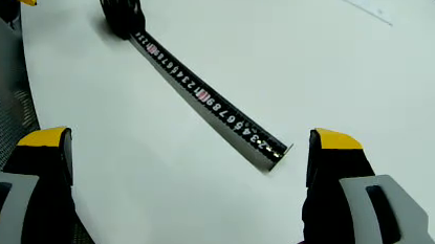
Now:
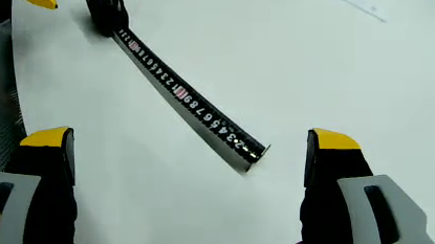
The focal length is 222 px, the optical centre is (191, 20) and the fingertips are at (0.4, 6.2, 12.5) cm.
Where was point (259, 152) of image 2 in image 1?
[282, 152]
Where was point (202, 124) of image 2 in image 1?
[226, 125]
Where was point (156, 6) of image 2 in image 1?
[167, 8]
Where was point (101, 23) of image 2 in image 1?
[116, 25]
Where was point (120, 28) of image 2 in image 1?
[136, 31]
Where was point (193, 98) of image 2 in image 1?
[216, 101]
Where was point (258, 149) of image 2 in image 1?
[280, 148]
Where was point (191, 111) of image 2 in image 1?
[214, 113]
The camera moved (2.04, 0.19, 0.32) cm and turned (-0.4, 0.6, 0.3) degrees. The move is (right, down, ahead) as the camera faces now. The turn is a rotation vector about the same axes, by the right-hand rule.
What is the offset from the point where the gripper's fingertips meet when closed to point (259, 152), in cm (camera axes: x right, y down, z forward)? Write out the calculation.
Match in image 1: (282, 152)
Lens distortion: too large to triangulate
Depth by eye ≈ 15.8 cm
Right of the camera ≈ 5.8 cm
Down from the camera ≈ 11.2 cm
Offset = (right, down, depth) − fingertips = (5.8, 11.2, 15.8) − (0.4, 6.2, 12.5) = (5.4, 5.0, 3.3) cm
Between the fingers? no
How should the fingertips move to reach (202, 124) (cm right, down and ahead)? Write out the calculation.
Match in image 1: (226, 125)
Lens distortion: too large to triangulate
Depth by eye ≈ 19.0 cm
Right of the camera ≈ 1.1 cm
Down from the camera ≈ 9.6 cm
Offset = (right, down, depth) − fingertips = (1.1, 9.6, 19.0) − (0.4, 6.2, 12.5) = (0.7, 3.4, 6.5) cm
Between the fingers? no
